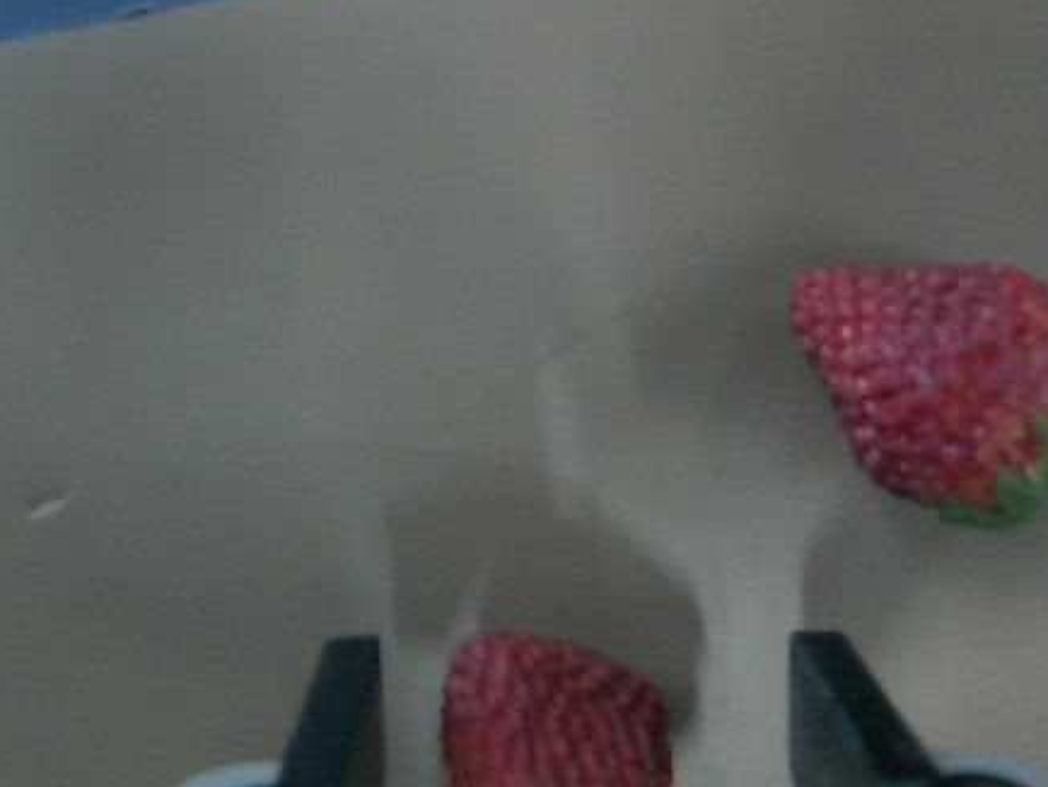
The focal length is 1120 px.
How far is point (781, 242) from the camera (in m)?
0.151
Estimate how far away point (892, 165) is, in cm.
14.8
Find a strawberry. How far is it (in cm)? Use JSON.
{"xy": [974, 394], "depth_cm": 12.3}
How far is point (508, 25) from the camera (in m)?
0.151
